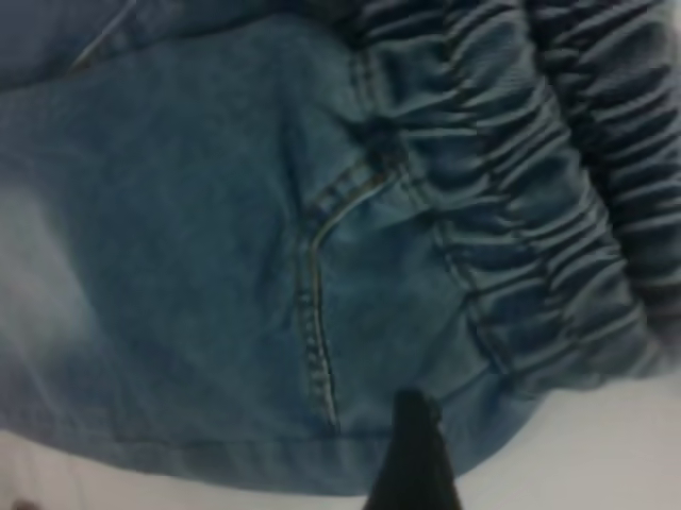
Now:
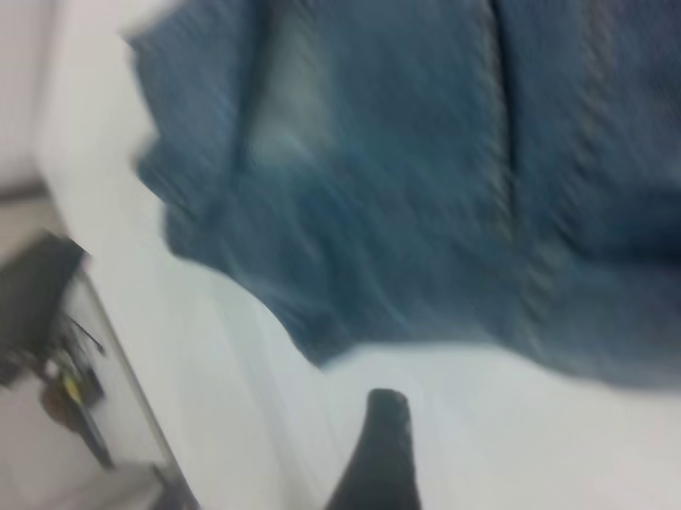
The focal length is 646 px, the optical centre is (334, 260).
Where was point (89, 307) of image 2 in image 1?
out of view
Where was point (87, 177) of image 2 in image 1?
out of view
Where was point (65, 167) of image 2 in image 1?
out of view
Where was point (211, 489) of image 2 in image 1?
out of view
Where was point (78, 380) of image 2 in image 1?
out of view
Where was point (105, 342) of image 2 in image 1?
out of view
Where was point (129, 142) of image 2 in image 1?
out of view
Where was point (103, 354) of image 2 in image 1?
out of view
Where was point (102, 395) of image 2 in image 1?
out of view
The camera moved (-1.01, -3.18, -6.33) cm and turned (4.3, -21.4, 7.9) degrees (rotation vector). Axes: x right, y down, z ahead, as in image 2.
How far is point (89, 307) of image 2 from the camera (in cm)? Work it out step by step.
In image 1: out of view, so can't triangulate
Depth ≈ 179.8 cm
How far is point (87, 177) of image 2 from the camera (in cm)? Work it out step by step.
In image 1: out of view, so can't triangulate
Depth ≈ 73.8 cm
